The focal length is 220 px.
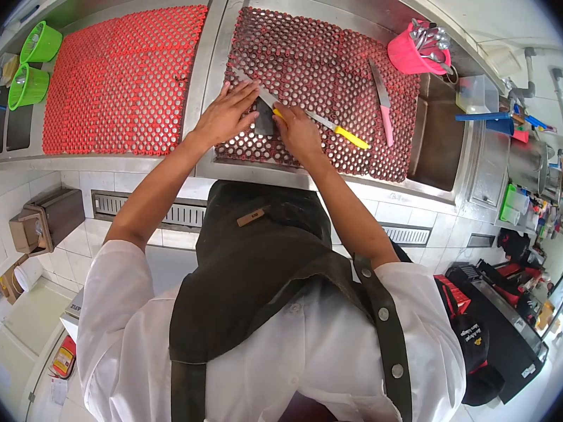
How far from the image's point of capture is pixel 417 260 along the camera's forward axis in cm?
187.1

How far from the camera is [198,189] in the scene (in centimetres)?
136.8

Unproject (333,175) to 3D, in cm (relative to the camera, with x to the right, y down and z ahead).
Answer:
(10.4, -7.2, 42.3)

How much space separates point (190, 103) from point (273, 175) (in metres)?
0.283

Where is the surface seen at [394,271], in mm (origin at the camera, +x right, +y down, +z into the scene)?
(184, 98, 309)

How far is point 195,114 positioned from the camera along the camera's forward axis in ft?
1.486

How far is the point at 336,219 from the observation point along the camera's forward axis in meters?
0.405

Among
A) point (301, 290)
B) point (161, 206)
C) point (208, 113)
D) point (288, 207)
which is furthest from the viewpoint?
point (288, 207)

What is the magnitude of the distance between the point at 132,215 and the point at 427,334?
0.426 meters

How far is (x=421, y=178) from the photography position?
32.81 inches

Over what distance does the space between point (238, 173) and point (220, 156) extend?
6.1cm

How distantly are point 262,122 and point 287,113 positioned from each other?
0.084 meters

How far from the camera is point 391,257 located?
365 millimetres

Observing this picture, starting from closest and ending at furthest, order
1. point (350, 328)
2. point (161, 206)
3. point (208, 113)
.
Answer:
point (350, 328)
point (161, 206)
point (208, 113)

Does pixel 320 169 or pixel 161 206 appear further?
pixel 320 169

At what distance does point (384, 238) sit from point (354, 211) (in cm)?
7.8

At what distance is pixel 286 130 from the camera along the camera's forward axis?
432 millimetres

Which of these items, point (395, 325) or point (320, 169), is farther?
point (320, 169)

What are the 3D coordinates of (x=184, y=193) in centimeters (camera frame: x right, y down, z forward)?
(-64.6, -11.8, 134.4)

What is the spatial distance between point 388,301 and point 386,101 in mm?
543

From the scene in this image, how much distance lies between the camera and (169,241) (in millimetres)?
1397

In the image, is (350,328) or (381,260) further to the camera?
(381,260)

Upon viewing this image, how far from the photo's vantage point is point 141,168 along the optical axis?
482 mm
